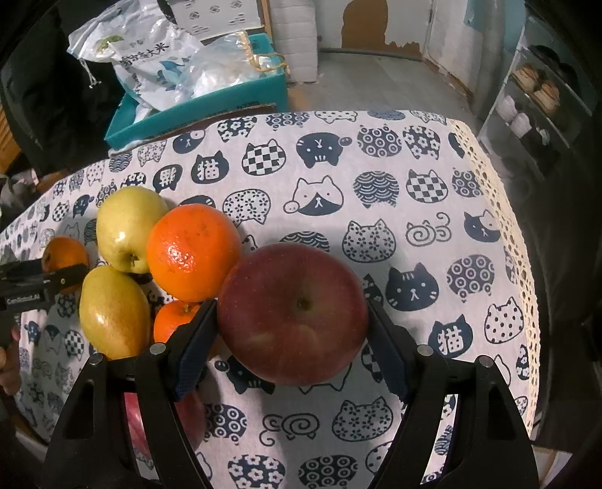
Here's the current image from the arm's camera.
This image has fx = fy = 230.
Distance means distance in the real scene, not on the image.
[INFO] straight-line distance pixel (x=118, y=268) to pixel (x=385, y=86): 1197 millimeters
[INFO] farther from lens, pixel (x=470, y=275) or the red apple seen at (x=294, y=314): pixel (x=470, y=275)
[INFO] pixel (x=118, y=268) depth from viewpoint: 139 millimeters
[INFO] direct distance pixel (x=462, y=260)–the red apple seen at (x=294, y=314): 143 millimeters
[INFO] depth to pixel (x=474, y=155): 166 millimeters
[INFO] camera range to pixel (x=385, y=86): 854 millimeters
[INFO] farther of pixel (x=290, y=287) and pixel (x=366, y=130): pixel (x=366, y=130)
